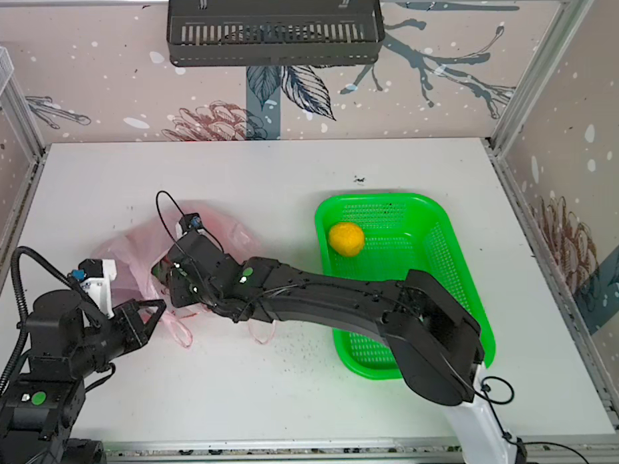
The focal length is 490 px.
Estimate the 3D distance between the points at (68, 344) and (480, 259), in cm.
84.9
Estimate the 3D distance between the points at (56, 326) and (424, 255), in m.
0.755
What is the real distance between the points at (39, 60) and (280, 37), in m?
0.552
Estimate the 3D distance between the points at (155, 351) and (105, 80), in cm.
63.5
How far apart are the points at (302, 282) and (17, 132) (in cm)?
92.0
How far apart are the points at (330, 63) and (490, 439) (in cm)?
81.2
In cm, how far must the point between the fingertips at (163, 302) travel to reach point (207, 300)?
9.0
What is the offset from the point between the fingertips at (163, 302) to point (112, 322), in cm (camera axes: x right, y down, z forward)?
-5.6, 0.6, -9.2
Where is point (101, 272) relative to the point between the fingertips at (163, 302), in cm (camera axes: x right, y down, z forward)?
-8.2, -5.9, -5.9
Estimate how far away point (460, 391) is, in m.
0.511
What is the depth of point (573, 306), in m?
1.006
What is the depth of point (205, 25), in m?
0.978
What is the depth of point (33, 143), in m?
1.254
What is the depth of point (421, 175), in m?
1.197
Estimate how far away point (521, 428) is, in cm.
82.0
